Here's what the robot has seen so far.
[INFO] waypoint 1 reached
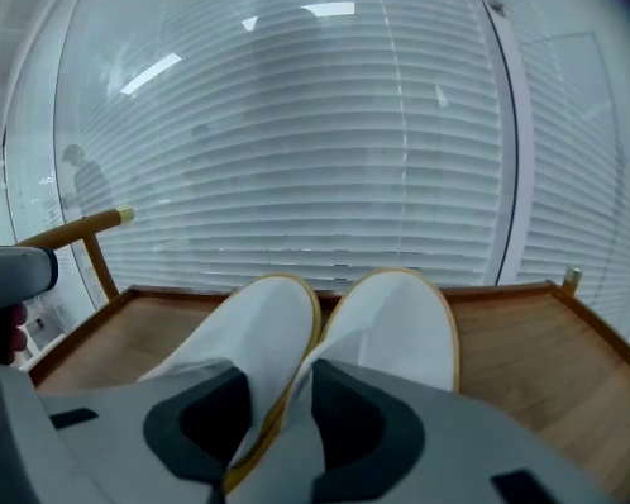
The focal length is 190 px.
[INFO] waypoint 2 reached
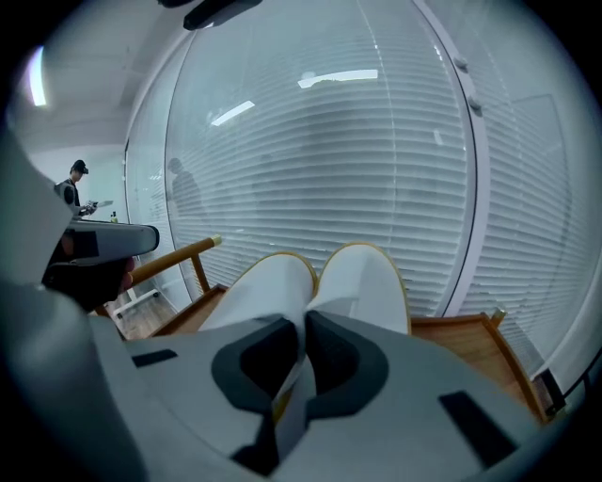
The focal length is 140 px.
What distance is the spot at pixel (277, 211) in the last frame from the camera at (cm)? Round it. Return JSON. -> {"answer_cm": 33}
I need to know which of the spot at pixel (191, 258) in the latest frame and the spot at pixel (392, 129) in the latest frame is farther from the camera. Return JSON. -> {"answer": "spot at pixel (191, 258) in the latest frame"}
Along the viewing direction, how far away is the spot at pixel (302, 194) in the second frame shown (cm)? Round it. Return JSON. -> {"answer_cm": 29}
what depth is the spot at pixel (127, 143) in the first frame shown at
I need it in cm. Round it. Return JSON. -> {"answer_cm": 24}
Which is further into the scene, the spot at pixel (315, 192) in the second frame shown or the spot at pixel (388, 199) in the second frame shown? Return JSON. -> {"answer": "spot at pixel (315, 192) in the second frame shown"}
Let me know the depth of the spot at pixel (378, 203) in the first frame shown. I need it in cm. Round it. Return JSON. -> {"answer_cm": 24}
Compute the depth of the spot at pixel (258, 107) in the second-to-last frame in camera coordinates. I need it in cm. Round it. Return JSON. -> {"answer_cm": 21}
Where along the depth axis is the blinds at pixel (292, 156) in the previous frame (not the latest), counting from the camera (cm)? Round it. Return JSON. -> {"answer_cm": 23}
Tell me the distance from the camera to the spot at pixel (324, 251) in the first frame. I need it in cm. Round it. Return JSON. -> {"answer_cm": 27}
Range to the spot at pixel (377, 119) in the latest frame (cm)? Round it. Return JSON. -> {"answer_cm": 19}
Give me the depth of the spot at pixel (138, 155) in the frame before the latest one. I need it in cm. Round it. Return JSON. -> {"answer_cm": 24}
